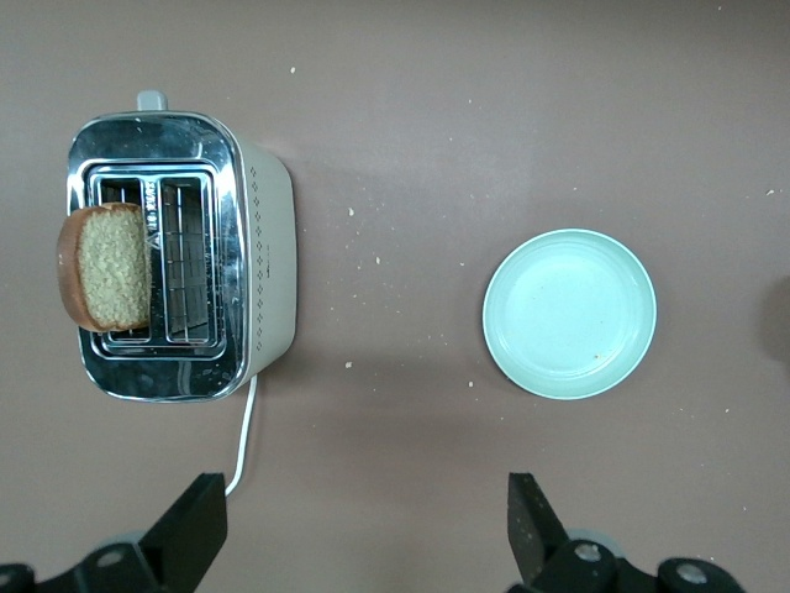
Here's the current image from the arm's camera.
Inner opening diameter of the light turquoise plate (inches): 7.2 inches
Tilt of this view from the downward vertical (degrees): 6 deg
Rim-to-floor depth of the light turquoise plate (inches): 0.5 inches
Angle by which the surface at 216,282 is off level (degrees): 6 deg
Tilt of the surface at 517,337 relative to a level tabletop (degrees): 4 deg
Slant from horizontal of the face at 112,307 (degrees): 79 deg
